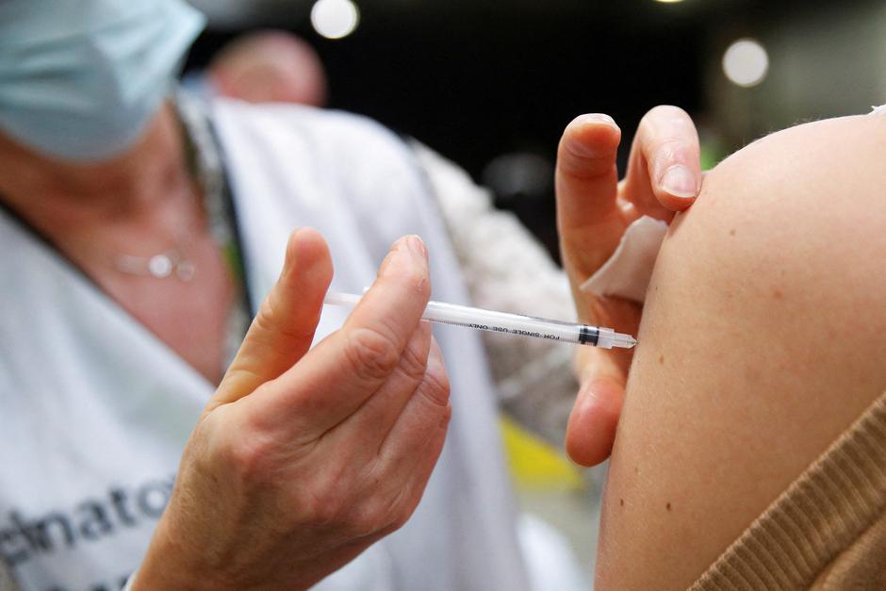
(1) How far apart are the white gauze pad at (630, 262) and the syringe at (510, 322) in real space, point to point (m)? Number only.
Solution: 0.046
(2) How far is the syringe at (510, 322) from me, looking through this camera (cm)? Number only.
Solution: 34.3
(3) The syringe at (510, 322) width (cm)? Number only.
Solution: 0.7
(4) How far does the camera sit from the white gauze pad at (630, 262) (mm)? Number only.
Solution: 343
